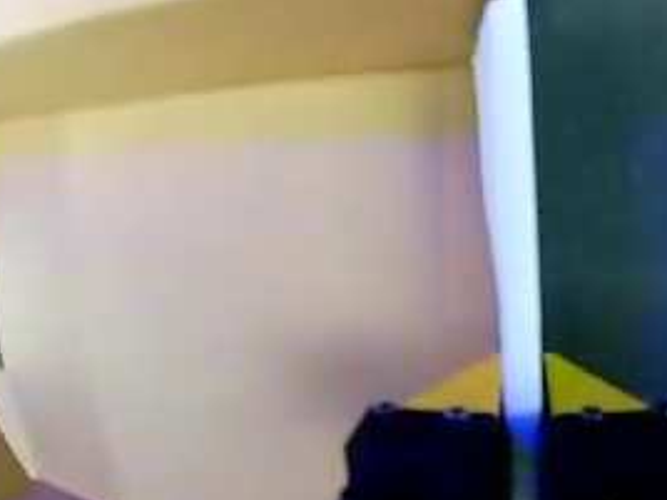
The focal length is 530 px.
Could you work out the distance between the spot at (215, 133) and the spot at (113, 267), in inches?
2.0 in.
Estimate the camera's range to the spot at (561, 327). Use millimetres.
109 mm.
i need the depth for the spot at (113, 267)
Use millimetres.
142 mm.
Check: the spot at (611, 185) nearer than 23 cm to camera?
Yes.
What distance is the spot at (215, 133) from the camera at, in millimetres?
125 mm.
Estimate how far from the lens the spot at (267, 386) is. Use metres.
0.130 m.
